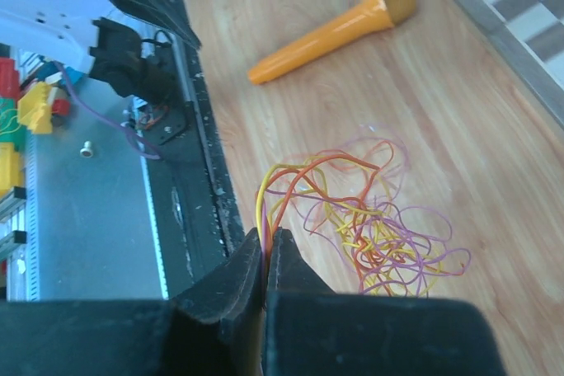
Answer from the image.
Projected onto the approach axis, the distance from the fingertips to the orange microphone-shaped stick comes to 34.8 centimeters.
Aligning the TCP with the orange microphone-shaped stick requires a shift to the right.
